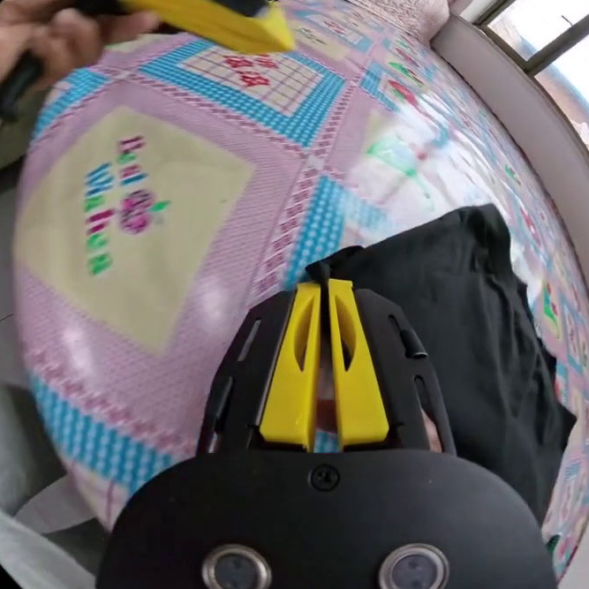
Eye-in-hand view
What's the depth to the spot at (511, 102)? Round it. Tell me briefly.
105 centimetres.
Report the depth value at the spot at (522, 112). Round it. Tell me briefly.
That's 102 centimetres.
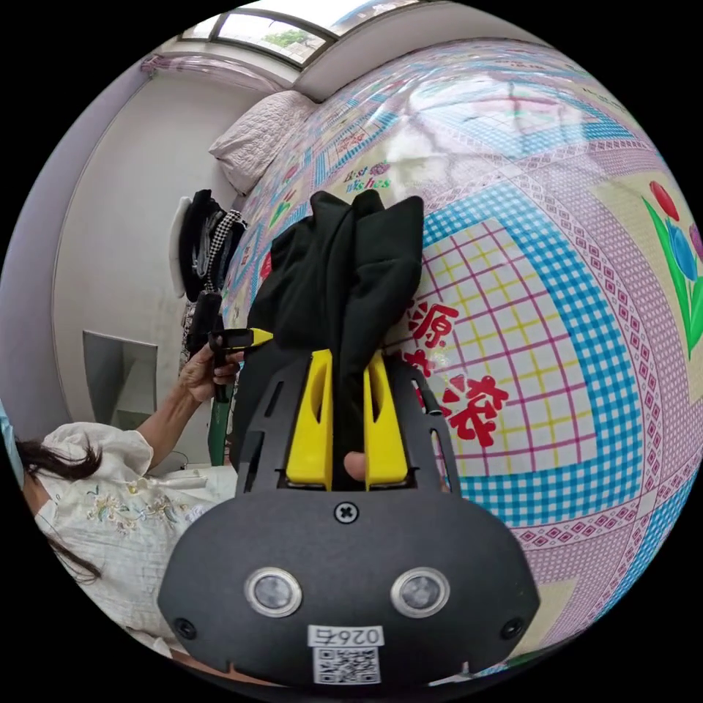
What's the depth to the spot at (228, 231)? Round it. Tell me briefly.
103 centimetres.
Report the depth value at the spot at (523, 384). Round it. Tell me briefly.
That's 12 centimetres.
